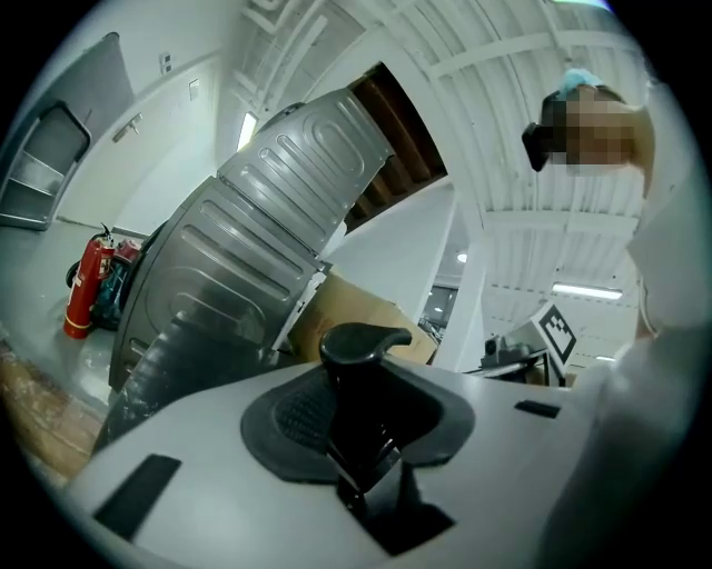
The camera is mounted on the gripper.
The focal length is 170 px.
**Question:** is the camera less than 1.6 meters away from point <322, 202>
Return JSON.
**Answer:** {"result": true}

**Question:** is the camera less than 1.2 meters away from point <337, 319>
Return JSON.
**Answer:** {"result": true}

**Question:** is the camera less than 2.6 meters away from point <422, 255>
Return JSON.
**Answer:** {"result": true}

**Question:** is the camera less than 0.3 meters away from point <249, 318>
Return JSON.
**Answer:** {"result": false}

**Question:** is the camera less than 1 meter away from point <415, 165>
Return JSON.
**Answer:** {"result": false}

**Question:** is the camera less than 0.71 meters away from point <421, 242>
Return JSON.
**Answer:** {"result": false}

